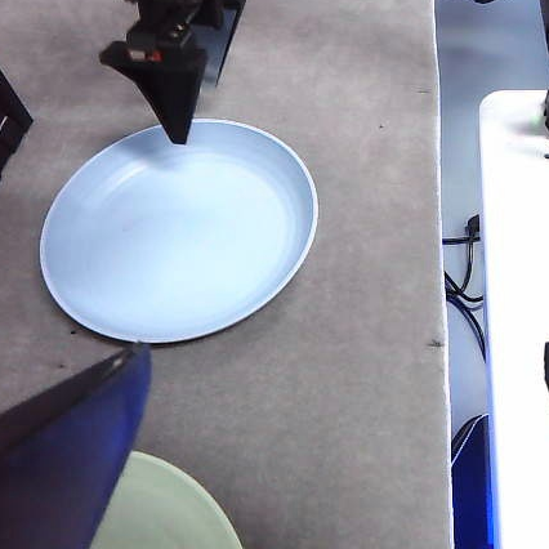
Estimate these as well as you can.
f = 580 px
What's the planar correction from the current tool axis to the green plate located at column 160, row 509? left: 106 mm, down: 188 mm
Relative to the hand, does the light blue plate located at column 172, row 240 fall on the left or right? left
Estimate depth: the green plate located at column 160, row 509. 333 mm
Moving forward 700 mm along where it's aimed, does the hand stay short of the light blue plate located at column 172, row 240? no
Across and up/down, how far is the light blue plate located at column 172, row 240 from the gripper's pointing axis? left: 136 mm, down: 86 mm
